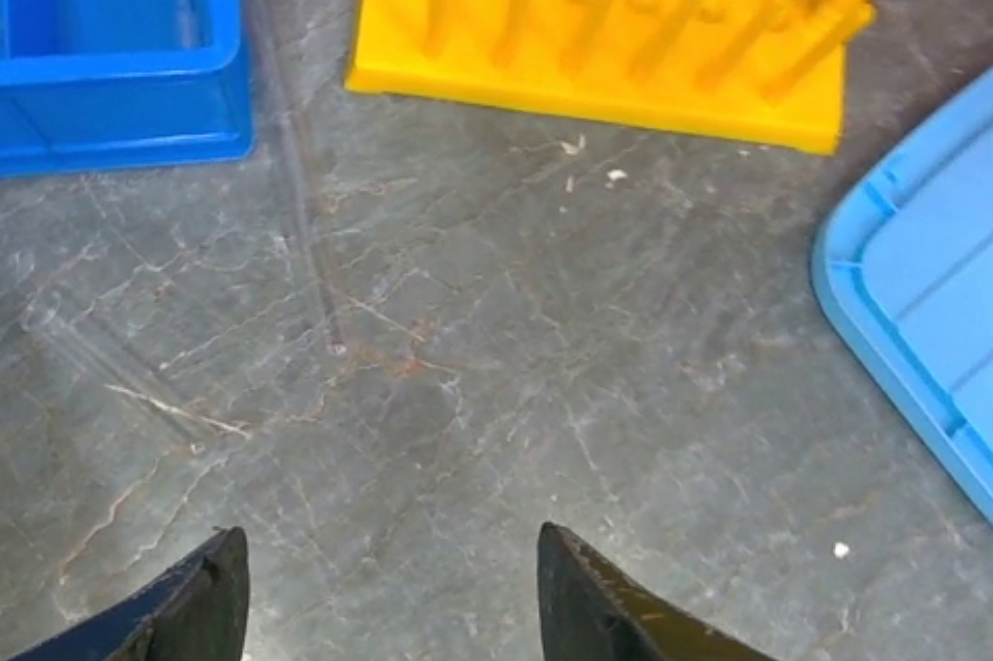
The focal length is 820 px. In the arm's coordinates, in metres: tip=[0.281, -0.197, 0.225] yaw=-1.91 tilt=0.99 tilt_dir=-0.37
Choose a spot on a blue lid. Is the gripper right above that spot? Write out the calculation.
Blue lid: at (935, 255)
Where the gripper would land: (372, 552)
Offset right in the image ≈ 0.265 m
Offset up in the image ≈ 0.137 m
Image right, in the arm's axes = (cos(yaw), sin(yaw)) = (cos(-1.91), sin(-1.91)) = (-0.333, -0.943)
Image up, in the arm's axes = (-sin(yaw), cos(yaw)) = (0.943, -0.333)
Move = offset right · image right + offset up · image up = 0.265 · (-0.333, -0.943) + 0.137 · (0.943, -0.333) = (0.041, -0.296) m
New position = tip + move = (0.281, -0.197) + (0.041, -0.296) = (0.322, -0.493) m
Length of the move = √(0.041² + (-0.296)²) = 0.299 m
Lined up (within 0.02 m)? 0.299 ≥ 0.02, so no
